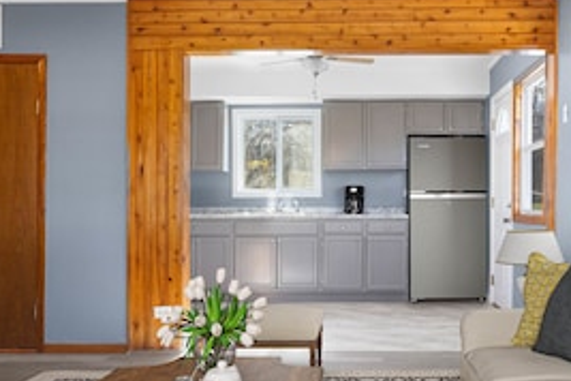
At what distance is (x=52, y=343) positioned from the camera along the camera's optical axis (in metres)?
5.06

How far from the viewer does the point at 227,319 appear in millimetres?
2374

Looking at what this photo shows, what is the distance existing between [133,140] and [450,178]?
12.3ft

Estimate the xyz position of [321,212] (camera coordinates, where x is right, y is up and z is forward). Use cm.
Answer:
(45, -26, 758)

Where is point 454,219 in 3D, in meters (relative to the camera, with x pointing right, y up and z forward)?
(1.91, -0.33, 7.21)

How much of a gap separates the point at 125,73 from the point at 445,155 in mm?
3796

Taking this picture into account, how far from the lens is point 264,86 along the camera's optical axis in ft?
25.0

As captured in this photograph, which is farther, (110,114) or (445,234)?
(445,234)

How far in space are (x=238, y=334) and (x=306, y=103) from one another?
19.1ft

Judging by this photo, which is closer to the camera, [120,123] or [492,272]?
[120,123]

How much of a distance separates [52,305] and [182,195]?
126cm

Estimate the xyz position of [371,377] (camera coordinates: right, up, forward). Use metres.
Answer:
(0.55, -1.19, 4.12)

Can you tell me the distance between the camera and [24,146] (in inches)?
202

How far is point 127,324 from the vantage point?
498 centimetres

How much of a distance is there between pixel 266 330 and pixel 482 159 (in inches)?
169

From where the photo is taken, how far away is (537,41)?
15.3 feet

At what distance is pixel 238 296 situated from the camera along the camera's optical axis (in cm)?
241

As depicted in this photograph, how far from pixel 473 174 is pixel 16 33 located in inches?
186

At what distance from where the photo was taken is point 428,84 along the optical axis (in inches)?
289

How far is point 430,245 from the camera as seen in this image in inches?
284

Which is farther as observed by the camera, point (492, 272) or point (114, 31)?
point (492, 272)
